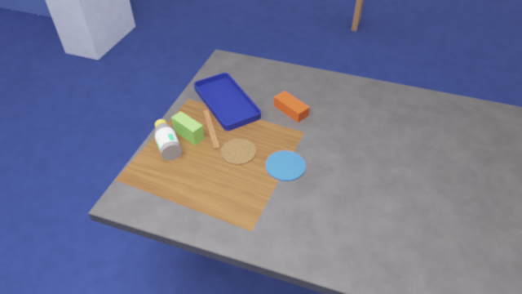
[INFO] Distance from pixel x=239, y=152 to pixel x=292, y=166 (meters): 0.14 m
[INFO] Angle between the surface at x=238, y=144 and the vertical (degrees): 90 deg
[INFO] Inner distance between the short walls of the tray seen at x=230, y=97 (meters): 0.21 m
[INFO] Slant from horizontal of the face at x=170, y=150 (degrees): 89 deg
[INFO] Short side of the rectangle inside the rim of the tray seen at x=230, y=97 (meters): 0.10 m
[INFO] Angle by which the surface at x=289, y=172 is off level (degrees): 0 deg
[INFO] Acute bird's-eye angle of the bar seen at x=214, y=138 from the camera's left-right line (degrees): 74 deg
